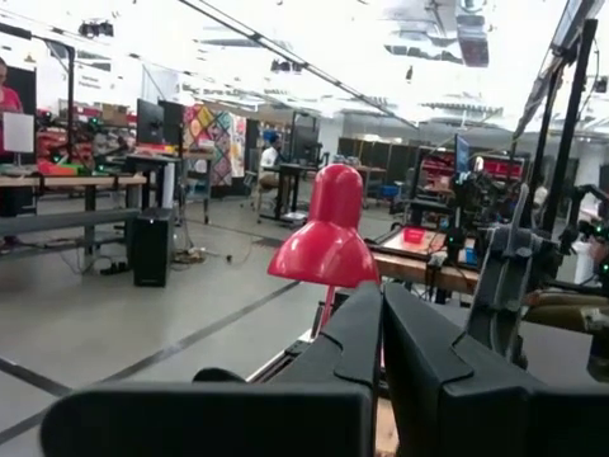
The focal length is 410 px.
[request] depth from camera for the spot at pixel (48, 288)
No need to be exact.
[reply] Approx. 336 centimeters
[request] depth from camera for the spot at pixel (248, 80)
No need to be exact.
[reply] Approx. 596 centimeters
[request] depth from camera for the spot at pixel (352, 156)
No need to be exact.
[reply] Approx. 563 centimeters
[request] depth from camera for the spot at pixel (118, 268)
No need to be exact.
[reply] Approx. 390 centimeters
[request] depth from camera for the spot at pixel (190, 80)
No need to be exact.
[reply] Approx. 601 centimeters
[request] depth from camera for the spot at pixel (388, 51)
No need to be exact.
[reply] Approx. 534 centimeters
